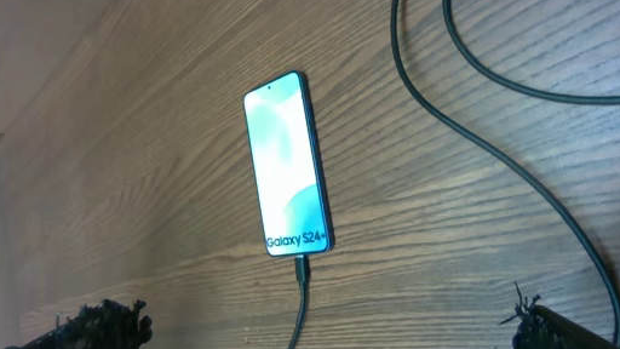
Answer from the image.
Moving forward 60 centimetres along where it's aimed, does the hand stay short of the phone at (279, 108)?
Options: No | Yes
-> No
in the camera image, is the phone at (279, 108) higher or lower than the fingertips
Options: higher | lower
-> higher
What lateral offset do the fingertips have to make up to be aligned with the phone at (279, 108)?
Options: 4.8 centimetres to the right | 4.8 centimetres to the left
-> 4.8 centimetres to the left
